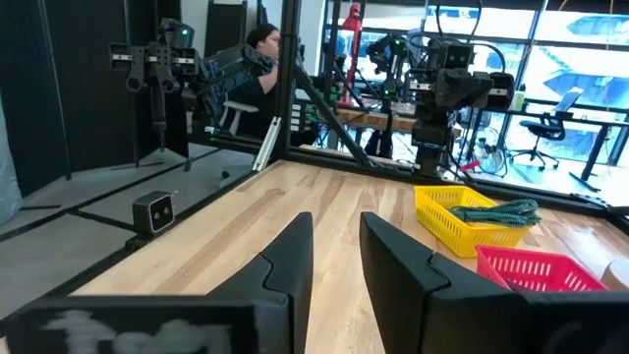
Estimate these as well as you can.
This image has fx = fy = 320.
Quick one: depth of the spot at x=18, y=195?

206.6 cm

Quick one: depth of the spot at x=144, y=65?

76.4 cm

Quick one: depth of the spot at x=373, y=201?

62.5 cm

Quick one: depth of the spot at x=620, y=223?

61.1 cm

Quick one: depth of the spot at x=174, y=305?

3.5 cm

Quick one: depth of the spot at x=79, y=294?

31.7 cm

